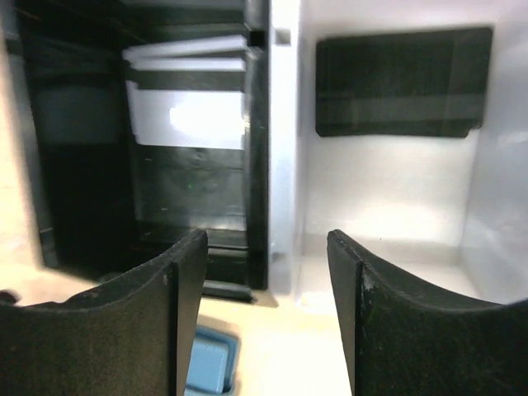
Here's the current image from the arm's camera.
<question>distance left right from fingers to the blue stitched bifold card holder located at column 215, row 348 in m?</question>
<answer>0.038 left</answer>
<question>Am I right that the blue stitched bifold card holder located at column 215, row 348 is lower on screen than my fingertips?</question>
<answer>yes</answer>
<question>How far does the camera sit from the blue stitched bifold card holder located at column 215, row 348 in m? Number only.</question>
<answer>0.236</answer>
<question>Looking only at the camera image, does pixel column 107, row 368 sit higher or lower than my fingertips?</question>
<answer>lower</answer>
